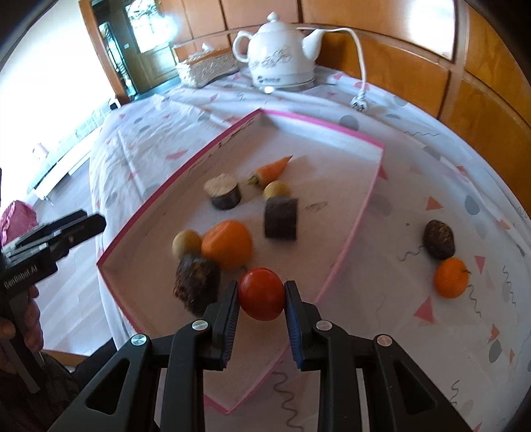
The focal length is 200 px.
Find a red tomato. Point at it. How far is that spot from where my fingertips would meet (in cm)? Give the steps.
Where the fingertips would meet: at (262, 287), depth ≈ 12.9 cm
Red tomato: at (262, 292), depth ≈ 10.6 cm
Ahead = object depth − fingertip depth = 10.6 − 12.9 = -2.3 cm
Right of the fingertips ≈ 0.0 cm
Down from the fingertips ≈ -0.4 cm
Straight-line distance = √(ahead² + right² + down²) = √((-2.3)² + 0.0² + (-0.4)²) = 2.3 cm
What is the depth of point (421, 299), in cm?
13.6
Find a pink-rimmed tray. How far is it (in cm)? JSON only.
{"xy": [314, 123], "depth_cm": 23.2}
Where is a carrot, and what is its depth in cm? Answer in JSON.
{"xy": [270, 169], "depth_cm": 20.4}
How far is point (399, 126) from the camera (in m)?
0.258
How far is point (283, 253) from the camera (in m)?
0.172
